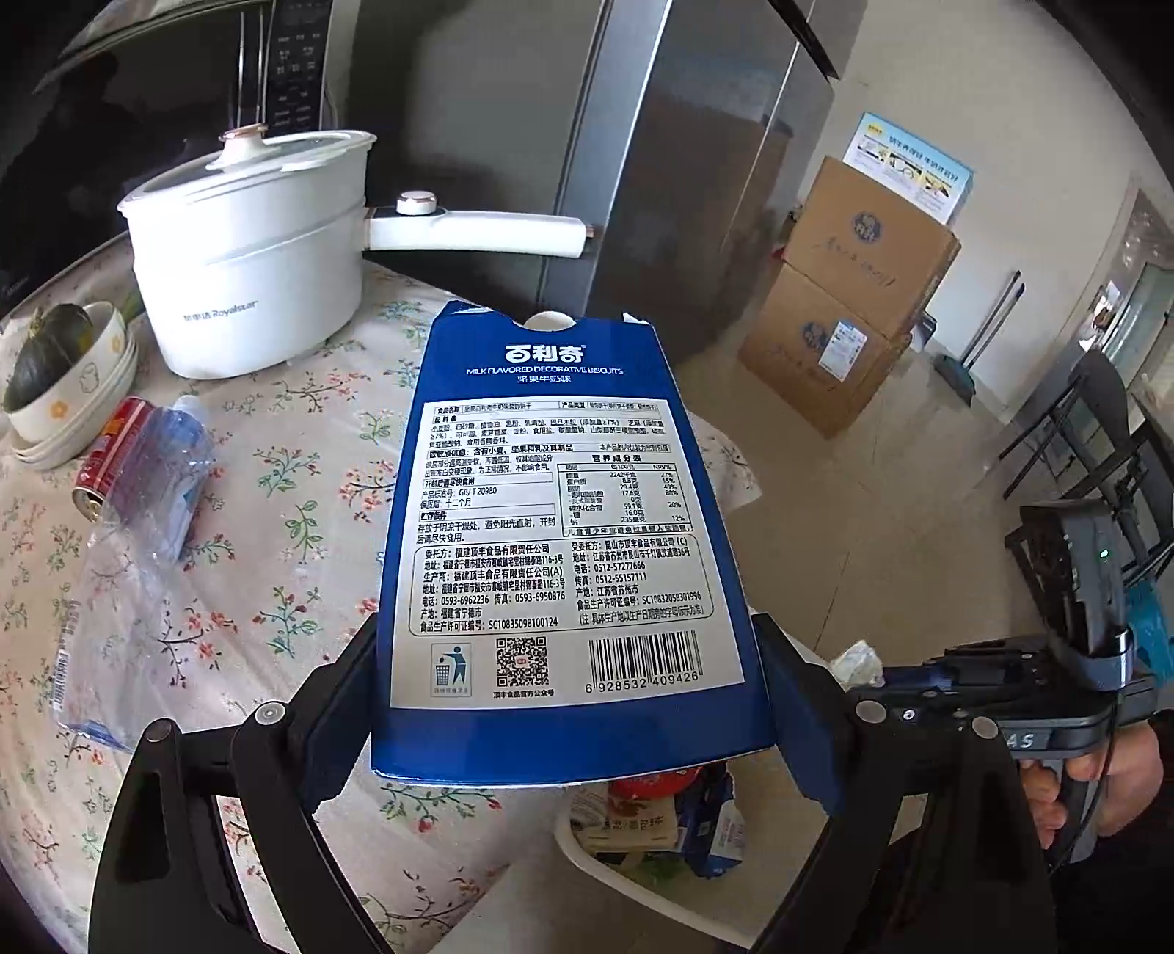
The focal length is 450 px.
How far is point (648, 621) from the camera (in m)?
0.102
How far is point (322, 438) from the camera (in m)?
0.279
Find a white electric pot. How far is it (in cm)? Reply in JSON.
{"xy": [250, 250], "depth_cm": 21.5}
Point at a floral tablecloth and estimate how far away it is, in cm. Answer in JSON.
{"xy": [221, 588], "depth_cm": 19.6}
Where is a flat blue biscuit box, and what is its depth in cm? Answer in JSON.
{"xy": [558, 529], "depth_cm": 11.4}
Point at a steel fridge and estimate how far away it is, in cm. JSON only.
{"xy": [661, 147], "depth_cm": 38.2}
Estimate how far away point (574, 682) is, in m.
0.093
